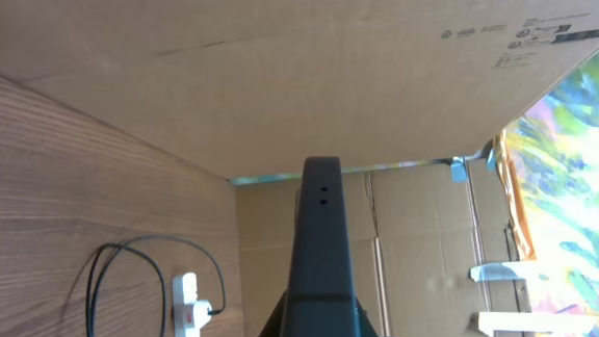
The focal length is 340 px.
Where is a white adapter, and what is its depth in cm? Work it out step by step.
Location: (191, 308)
Endpoints: (175, 324), (206, 322)
Size in the image = sqrt((206 - 175)^2 + (324 - 322)^2) = 31 px
Actual size: about 6.0 cm
Depth = focal length * actual size / size in the image = 340 * 6.0 / 31 = 65.8 cm
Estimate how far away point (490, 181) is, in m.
1.034
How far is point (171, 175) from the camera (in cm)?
72.0
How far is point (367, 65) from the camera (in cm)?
45.2
